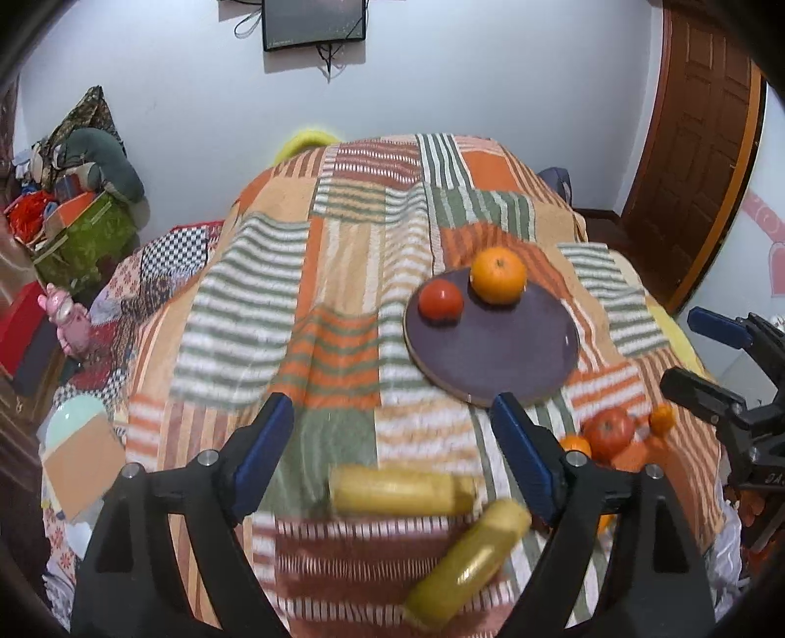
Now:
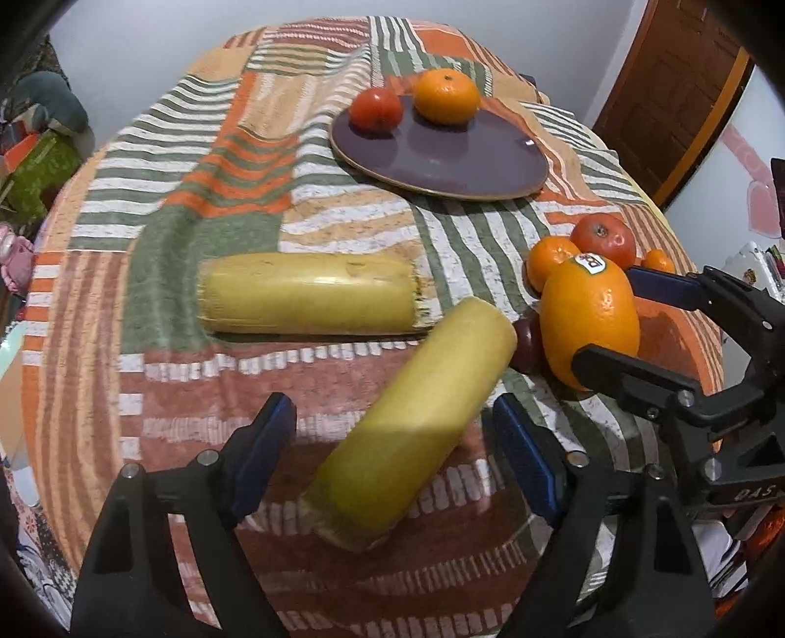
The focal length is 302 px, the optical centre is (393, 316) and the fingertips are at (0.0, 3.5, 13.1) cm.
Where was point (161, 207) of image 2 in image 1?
[268, 394]
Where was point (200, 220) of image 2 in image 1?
[305, 411]
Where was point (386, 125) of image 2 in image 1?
[449, 319]
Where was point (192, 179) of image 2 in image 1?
[293, 372]
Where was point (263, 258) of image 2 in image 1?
[373, 473]
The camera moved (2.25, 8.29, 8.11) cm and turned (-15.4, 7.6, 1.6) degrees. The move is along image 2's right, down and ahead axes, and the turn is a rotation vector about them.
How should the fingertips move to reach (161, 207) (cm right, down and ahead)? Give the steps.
In image 1: (268, 394)
Lens distortion: too large to triangulate
Depth ≈ 15.1 cm
Right of the camera ≈ -15.9 cm
Down from the camera ≈ -7.5 cm
From the fingertips = (right, down, depth) - fingertips = (-15.9, -7.5, 15.1) - (0.0, 3.5, 13.1) = (-15.9, -11.0, 2.0) cm
If I closed now, would that point be between the fingertips? no
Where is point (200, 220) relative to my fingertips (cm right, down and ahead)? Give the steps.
In image 1: (305, 411)
Lens distortion: too large to triangulate
Depth ≈ 16.7 cm
Right of the camera ≈ -13.1 cm
Down from the camera ≈ -6.5 cm
From the fingertips = (right, down, depth) - fingertips = (-13.1, -6.5, 16.7) - (0.0, 3.5, 13.1) = (-13.1, -10.0, 3.6) cm
If I closed now, would that point be between the fingertips? no
